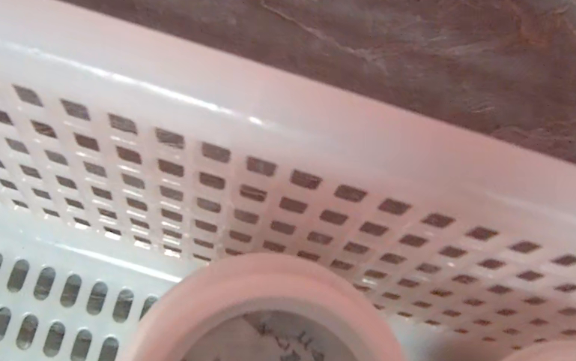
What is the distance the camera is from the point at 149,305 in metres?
0.187

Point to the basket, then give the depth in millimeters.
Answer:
(55, 64), 97 millimeters

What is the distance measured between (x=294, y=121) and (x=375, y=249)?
0.051m

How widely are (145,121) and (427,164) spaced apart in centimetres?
5.9

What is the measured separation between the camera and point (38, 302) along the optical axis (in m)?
0.179

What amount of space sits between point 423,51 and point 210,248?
0.420 ft

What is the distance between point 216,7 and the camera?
0.705 ft

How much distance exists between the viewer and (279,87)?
0.324 ft

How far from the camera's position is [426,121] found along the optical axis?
3.98 inches

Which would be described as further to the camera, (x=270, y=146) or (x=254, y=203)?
(x=254, y=203)

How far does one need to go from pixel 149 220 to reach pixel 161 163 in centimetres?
3.5

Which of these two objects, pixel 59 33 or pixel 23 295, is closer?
pixel 59 33

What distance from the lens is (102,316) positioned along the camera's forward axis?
181mm

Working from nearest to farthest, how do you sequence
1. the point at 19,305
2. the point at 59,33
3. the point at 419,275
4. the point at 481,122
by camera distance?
the point at 59,33 < the point at 419,275 < the point at 19,305 < the point at 481,122

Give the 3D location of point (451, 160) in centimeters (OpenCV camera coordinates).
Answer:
(3.3, -0.4, 10.2)

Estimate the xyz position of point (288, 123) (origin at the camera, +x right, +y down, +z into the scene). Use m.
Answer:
(0.000, -0.011, 0.099)

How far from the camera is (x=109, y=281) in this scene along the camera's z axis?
0.602 ft

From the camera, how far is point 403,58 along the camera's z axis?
22.2cm
